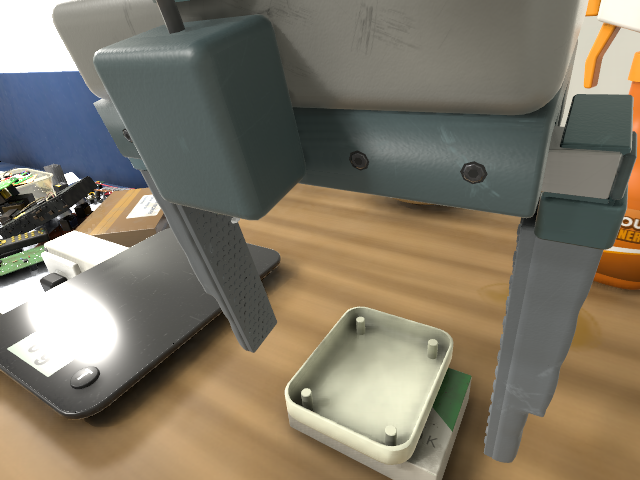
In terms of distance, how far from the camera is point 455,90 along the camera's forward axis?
0.066 meters

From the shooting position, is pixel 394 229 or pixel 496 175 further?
pixel 394 229

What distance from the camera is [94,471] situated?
0.228 metres

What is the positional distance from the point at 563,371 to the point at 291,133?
27.1cm

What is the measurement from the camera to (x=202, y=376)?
285 millimetres

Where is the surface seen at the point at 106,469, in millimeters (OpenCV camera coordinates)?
(-123, 132, 229)

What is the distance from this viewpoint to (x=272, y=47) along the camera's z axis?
76mm

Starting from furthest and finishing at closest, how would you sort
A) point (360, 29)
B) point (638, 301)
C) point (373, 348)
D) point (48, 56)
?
point (48, 56), point (638, 301), point (373, 348), point (360, 29)

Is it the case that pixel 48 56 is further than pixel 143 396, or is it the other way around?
pixel 48 56

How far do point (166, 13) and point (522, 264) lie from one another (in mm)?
93

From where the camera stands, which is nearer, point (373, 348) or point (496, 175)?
point (496, 175)

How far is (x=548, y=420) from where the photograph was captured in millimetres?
235

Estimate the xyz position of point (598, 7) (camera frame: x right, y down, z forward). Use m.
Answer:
(0.205, -0.171, 0.291)

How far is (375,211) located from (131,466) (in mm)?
373

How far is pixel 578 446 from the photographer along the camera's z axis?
22.0 cm

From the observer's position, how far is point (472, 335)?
0.989 ft

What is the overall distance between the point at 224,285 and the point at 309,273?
206 mm

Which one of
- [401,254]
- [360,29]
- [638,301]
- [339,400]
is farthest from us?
[401,254]

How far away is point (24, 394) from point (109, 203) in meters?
0.671

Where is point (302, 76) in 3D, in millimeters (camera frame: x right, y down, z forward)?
(-4, -33, 79)

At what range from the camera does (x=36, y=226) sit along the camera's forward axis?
812 mm

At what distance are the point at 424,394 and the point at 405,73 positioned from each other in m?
0.204

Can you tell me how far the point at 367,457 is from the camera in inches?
8.43
